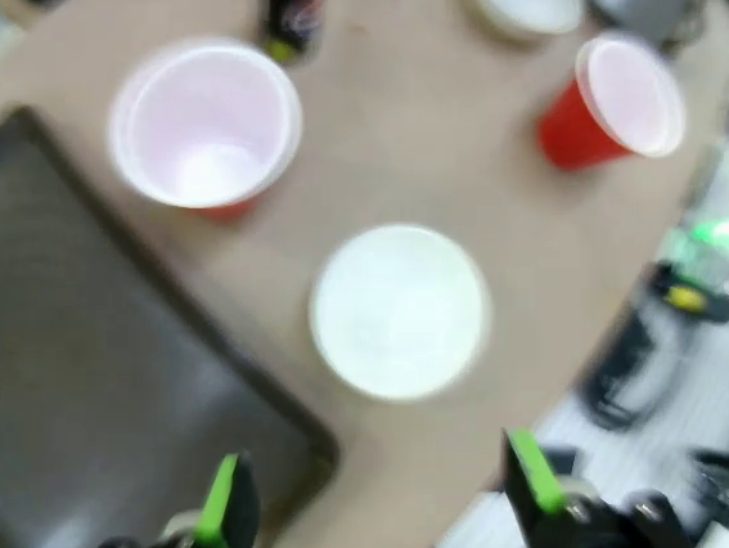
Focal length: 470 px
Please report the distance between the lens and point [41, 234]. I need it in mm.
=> About 276 millimeters from the camera.
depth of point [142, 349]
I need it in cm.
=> 28.9 centimeters or so.
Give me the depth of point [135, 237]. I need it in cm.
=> 30.0 centimeters or so.
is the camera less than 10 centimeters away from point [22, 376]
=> nope
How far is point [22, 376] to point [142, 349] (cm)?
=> roughly 9.3 centimeters
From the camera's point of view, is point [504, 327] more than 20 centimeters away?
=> yep
